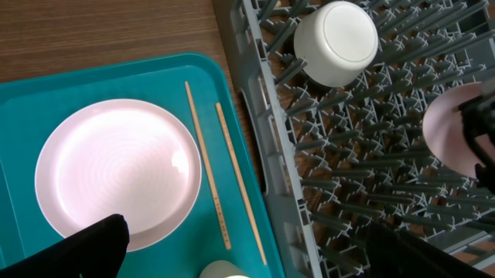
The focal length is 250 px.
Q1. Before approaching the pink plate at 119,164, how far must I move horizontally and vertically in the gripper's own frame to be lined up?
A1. 16.4 cm left, 9.7 cm down.

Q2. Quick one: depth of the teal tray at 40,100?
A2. About 30.8 cm.

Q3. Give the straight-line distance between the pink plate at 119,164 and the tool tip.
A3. About 27.7 cm.

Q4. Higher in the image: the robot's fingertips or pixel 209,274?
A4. The robot's fingertips.

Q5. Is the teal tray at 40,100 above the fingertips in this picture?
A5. Yes.

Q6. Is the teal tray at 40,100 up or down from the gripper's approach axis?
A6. Down.

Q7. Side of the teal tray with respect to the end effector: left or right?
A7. Left.

